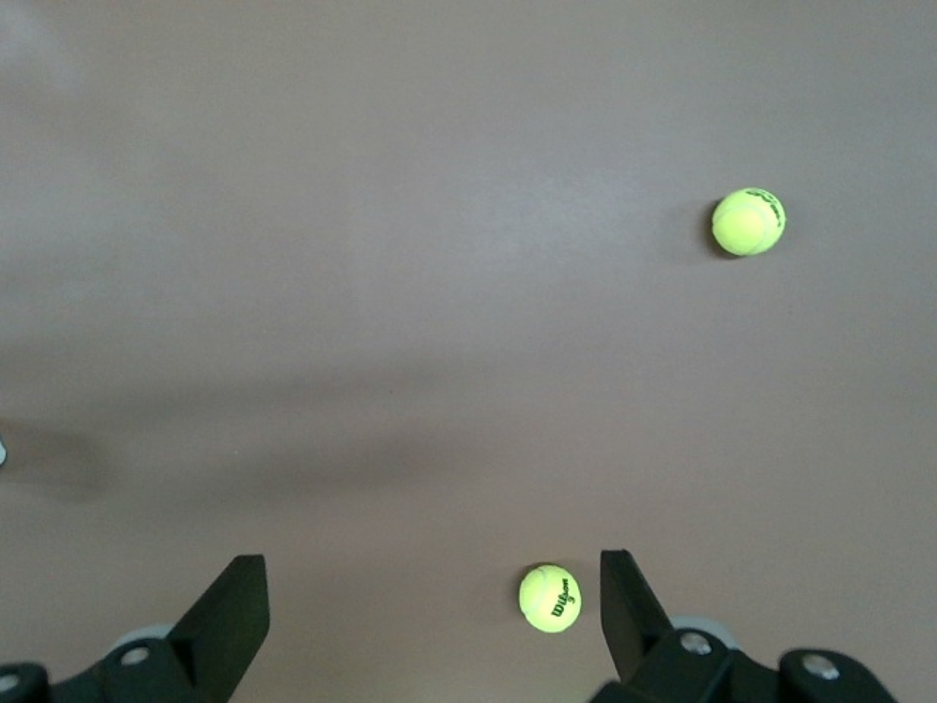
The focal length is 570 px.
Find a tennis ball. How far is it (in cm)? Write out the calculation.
Position in the image: (750, 218)
Endpoints: (749, 188), (749, 255)
Apparent span = 255 - 188 = 67 px
True span ≈ 6.6 cm
Depth = focal length · true span / apparent span = 570 · 6.6 / 67 = 56.1 cm
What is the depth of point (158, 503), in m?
0.646
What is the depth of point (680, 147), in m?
0.593
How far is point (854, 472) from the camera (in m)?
0.640
